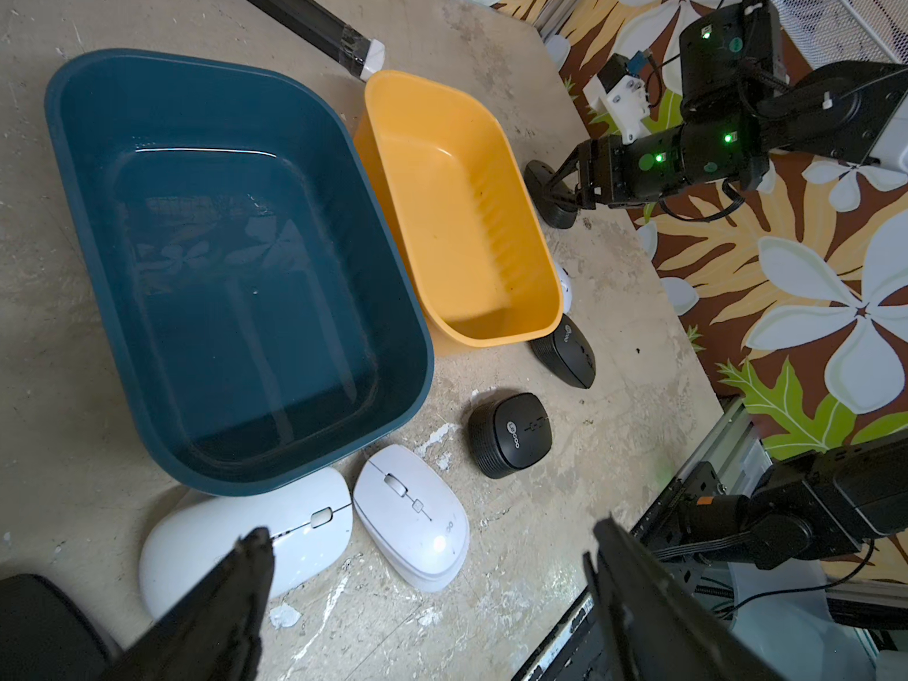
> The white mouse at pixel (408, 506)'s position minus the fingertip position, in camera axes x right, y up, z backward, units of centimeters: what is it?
(-2.2, -6.1, -16.4)
